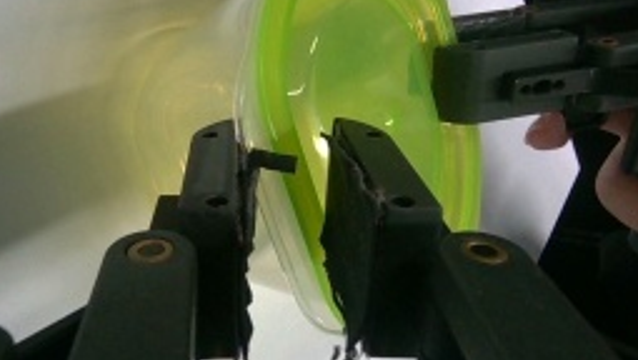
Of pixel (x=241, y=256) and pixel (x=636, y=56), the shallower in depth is pixel (x=241, y=256).
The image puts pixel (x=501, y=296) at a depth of 2.6 inches.
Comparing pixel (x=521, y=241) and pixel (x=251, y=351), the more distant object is pixel (x=521, y=241).
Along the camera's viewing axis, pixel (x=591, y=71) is 6.6 inches out.
